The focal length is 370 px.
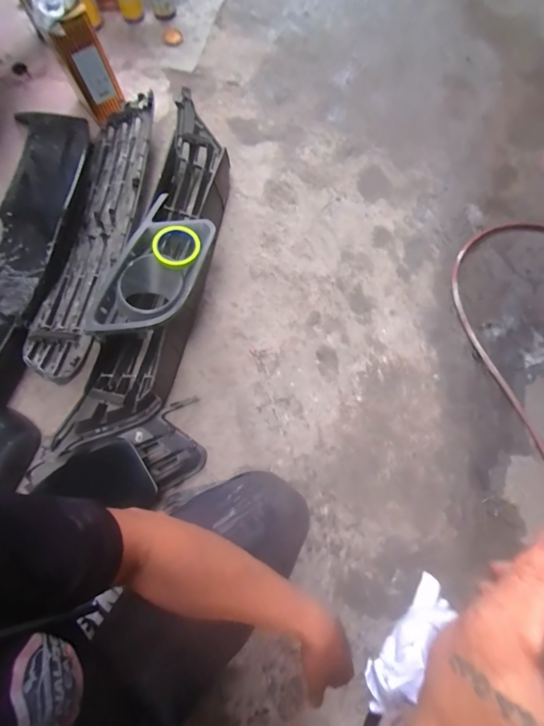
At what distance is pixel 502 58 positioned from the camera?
115.4 centimetres

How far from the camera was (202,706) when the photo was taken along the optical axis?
65.3 cm

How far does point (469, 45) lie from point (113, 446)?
1545 millimetres

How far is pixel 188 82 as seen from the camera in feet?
3.573

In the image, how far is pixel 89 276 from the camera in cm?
80.3

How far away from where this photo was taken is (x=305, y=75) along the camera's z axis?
106.9cm

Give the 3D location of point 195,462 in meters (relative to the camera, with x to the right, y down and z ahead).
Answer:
(-0.154, 0.201, 0.748)

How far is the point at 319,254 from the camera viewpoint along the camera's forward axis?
36.26 inches

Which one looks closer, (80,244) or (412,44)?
(80,244)

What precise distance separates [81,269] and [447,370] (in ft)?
2.834

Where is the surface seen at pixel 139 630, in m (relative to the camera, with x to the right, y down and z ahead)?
(-0.155, 0.312, 0.433)

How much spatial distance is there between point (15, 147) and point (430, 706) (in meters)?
1.303

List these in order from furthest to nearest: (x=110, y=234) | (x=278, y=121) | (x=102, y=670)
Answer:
(x=278, y=121)
(x=110, y=234)
(x=102, y=670)

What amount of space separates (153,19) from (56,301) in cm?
98.5

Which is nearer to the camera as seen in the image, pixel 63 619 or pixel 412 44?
pixel 63 619

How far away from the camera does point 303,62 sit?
1076 millimetres

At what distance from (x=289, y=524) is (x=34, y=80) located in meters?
1.422

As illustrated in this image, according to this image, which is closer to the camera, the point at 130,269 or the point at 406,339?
the point at 130,269

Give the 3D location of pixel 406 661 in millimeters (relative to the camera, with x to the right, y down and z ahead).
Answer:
(86, 191, 238)

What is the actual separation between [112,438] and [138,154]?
0.673m

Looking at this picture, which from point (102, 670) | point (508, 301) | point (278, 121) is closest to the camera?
point (102, 670)

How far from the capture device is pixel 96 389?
70.3 cm

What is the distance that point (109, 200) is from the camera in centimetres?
89.0
